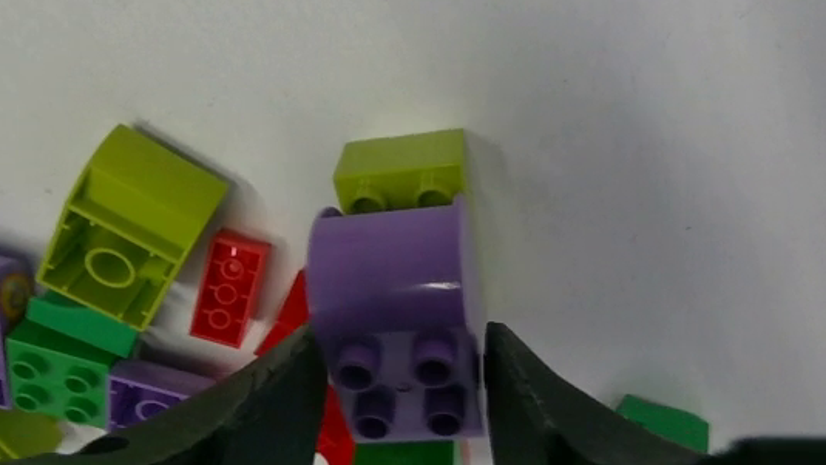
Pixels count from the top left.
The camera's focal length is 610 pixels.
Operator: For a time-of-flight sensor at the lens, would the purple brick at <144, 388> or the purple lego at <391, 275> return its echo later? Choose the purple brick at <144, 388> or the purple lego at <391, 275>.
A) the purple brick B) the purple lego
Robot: A)
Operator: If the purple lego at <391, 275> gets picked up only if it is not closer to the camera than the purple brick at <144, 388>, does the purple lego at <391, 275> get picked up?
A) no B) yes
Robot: A)
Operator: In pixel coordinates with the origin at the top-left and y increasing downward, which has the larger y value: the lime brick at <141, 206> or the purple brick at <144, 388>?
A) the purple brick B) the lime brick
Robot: A)
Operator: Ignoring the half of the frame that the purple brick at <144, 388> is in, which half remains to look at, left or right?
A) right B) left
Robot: A)
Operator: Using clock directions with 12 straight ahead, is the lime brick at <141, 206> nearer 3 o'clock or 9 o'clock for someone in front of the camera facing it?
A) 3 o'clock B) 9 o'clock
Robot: A)
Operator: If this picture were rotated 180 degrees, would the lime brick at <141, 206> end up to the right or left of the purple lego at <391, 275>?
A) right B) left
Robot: A)
